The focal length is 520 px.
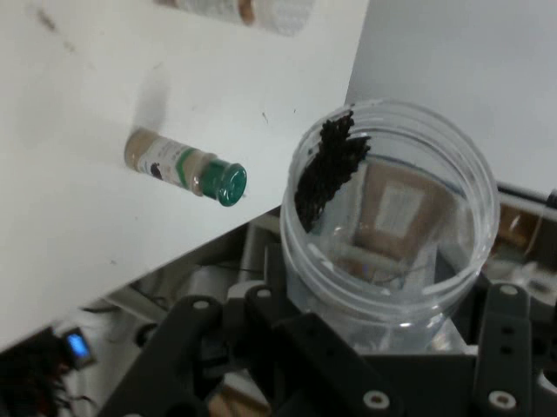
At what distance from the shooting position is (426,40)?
1.041 m

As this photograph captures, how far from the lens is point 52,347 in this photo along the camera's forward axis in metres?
0.790

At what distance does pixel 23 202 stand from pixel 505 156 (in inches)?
36.27

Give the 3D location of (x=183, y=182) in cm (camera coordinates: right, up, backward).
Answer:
(-8.0, 2.1, -43.6)

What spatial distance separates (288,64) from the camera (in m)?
0.651

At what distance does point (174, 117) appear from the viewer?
49.5 centimetres

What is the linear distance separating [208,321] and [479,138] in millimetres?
1027

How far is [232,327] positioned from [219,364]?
10mm

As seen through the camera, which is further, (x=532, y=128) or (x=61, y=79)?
(x=532, y=128)

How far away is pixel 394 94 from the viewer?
1.104 metres

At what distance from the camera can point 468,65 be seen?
102.2cm

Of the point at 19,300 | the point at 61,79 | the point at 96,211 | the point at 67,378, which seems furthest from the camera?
the point at 67,378

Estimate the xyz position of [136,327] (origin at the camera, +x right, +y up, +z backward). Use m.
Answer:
(-0.394, -0.329, -1.456)

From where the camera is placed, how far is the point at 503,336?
11.9 centimetres

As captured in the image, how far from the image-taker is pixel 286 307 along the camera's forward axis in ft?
0.446

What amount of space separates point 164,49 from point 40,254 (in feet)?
0.644

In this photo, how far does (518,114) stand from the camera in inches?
39.81

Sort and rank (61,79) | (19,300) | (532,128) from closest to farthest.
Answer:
(61,79) → (19,300) → (532,128)

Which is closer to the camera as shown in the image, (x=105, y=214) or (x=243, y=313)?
(x=243, y=313)

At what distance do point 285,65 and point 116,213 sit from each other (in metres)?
0.292

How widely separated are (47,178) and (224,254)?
1341 mm

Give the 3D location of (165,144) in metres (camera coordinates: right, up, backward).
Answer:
(-0.096, 0.054, -0.445)

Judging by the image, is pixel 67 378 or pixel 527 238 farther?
pixel 527 238
